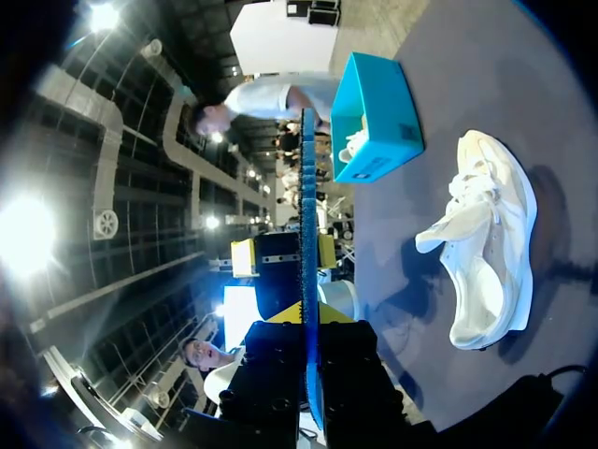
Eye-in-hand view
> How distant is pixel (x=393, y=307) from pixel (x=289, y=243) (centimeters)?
47.2
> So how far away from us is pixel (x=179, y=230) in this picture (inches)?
211.3
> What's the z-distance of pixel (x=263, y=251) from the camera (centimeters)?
21.2
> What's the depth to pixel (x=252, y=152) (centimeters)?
748.2
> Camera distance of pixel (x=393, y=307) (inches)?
21.0
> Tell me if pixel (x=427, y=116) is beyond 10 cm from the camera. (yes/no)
yes
